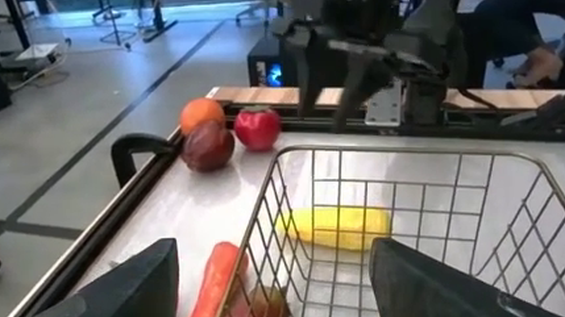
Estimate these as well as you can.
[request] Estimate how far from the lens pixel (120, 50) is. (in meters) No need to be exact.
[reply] Depth: 4.26 meters.
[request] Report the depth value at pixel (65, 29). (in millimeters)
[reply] 4970 millimeters.
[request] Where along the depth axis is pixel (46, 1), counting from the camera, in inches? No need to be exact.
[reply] Looks like 197 inches.
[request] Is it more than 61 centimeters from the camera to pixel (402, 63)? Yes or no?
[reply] no
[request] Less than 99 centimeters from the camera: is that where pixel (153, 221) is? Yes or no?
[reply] yes
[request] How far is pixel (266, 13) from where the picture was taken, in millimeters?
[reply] I'd say 4889 millimeters.
